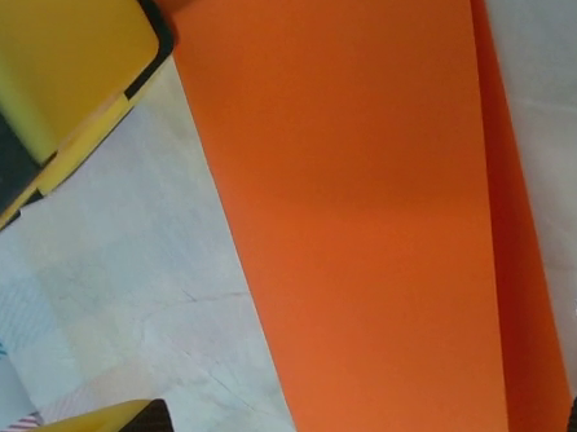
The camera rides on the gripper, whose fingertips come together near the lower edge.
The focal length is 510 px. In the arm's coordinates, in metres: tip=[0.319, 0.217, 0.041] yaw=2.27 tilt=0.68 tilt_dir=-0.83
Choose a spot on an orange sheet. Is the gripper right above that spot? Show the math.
Orange sheet: at (337, 61)
Spot straight below the gripper: (457, 335)
Error right in the image ≈ -0.033 m
Error up in the image ≈ 0.057 m
Image right, in the arm's axes = (cos(yaw), sin(yaw)) = (cos(2.27), sin(2.27)) = (-0.644, 0.765)
Image up, in the arm's axes = (-sin(yaw), cos(yaw)) = (-0.765, -0.644)
Move = error right × image right + error up × image up = -0.033 × (-0.644, 0.765) + 0.057 × (-0.765, -0.644) = (-0.022, -0.062) m
New position = tip + move = (0.319, 0.217) + (-0.022, -0.062) = (0.297, 0.155) m
Length of the move = √((-0.022)² + (-0.062)²) = 0.066 m
Lined up (within 0.02 m)? 0.066 ≥ 0.02, so no
